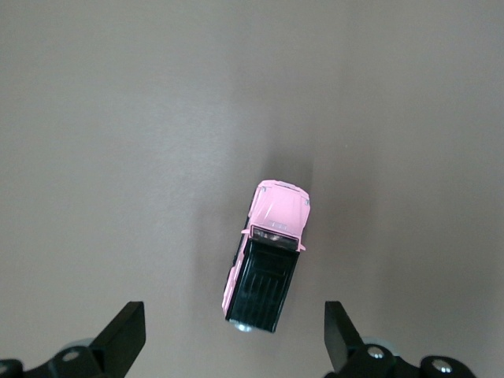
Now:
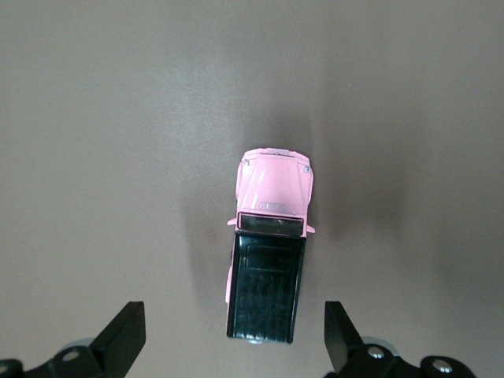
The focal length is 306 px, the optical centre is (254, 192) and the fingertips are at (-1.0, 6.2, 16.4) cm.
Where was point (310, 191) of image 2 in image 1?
[306, 219]
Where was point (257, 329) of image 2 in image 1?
[250, 317]
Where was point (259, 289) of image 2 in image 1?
[258, 285]
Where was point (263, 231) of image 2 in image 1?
[268, 243]
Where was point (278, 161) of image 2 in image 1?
[287, 193]
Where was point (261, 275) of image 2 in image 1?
[263, 275]
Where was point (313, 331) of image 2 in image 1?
[289, 324]
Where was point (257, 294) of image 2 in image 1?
[255, 290]
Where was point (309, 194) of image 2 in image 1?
[305, 220]
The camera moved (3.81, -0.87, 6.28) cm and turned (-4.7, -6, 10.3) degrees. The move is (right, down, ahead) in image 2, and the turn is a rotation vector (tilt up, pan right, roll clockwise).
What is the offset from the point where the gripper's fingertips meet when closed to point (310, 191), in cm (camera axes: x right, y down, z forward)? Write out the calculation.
In image 1: (306, 219)
Lens distortion: small
With the camera's turn undone = (306, 219) rotated by (4.7, 6, -10.3) degrees = (341, 181)
Parallax in x = 341 - 310 = 31 px
Pixels from centre = 341 - 254 = 87 px
Depth = (focal length · move right - pixels from centre · move ahead) / parallax = (306 · 3.81 - 87 · 6.28) / 31 = (1165.86 - 546.36) / 31 = 619.5 / 31 = 20.0 cm
Right of the camera = (x - centre x) · depth / focal length = (310 - 254) · 20.0 / 306 = 3.7 cm
Down from the camera = (y - centre y) · depth / focal length = (191 - 192) · 20.0 / 306 = -0.1 cm
From the fingertips = (right, down, depth) - fingertips = (3.7, -0.1, 20.0) - (-1.0, 6.2, 16.4) = (4.7, -6.3, 3.6) cm
Between the fingers? no
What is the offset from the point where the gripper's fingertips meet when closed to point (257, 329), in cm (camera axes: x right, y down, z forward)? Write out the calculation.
In image 1: (250, 317)
Lens distortion: small
With the camera's turn undone = (250, 317) rotated by (4.7, 6, -10.3) degrees = (301, 285)
Parallax in x = 301 - 257 = 44 px
Pixels from centre = 301 - 254 = 47 px
Depth = (focal length · move right - pixels from centre · move ahead) / parallax = (306 · 3.81 - 47 · 6.28) / 44 = (1165.86 - 295.16) / 44 = 870.7 / 44 = 19.8 cm
Right of the camera = (x - centre x) · depth / focal length = (257 - 254) · 19.8 / 306 = 0.2 cm
Down from the camera = (y - centre y) · depth / focal length = (329 - 192) · 19.8 / 306 = 8.9 cm
From the fingertips = (right, down, depth) - fingertips = (0.2, 8.9, 19.8) - (-1.0, 6.2, 16.4) = (1.2, 2.7, 3.4) cm
Between the fingers? no
